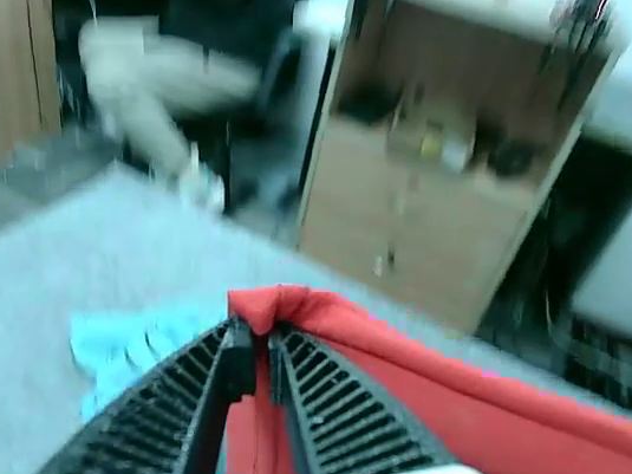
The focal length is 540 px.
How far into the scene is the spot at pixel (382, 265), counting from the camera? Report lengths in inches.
About 49.2 inches
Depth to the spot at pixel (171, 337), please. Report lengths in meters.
About 0.543 meters
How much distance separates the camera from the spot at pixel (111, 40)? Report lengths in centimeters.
About 136.9 centimeters
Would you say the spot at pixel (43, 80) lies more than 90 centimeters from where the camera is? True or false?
True
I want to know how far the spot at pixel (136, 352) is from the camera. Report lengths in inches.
About 20.4 inches
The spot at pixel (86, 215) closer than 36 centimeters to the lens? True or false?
False
